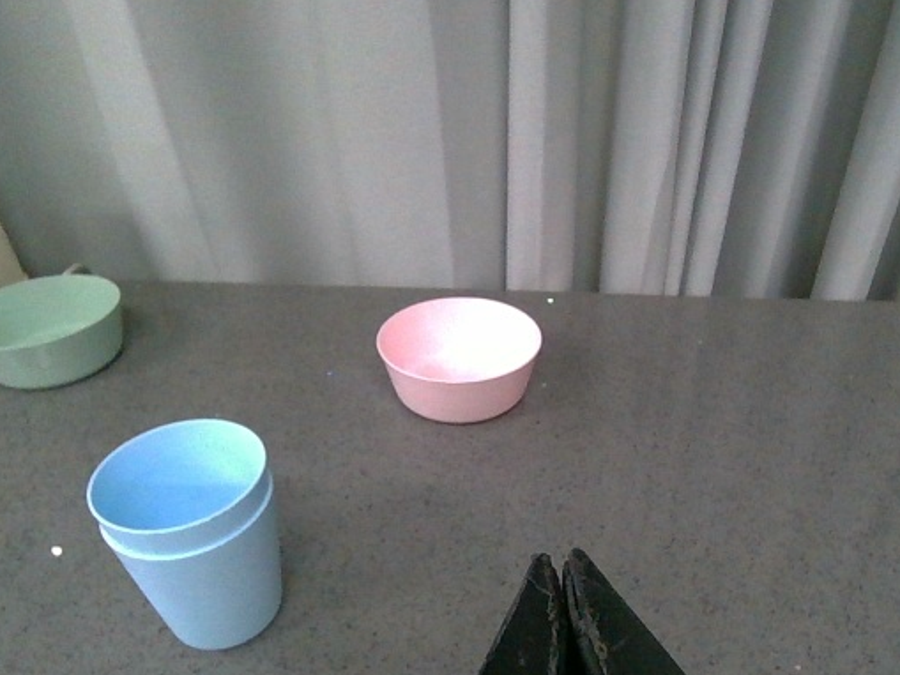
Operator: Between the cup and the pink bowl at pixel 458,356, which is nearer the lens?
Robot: The cup
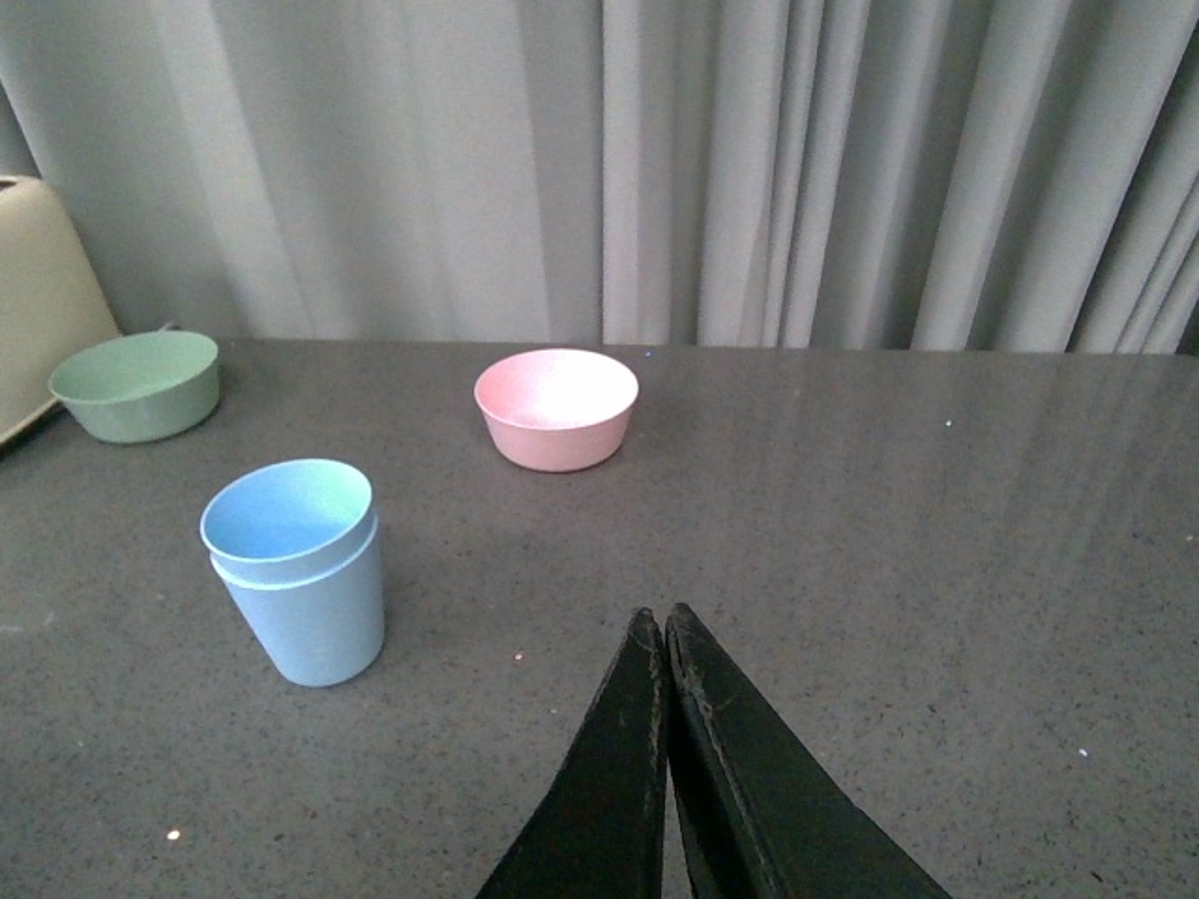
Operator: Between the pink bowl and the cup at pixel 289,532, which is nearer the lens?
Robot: The cup
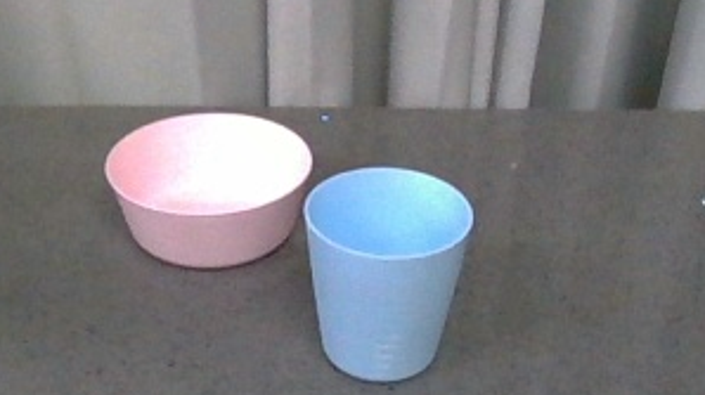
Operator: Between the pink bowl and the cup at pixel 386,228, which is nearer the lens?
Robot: The cup
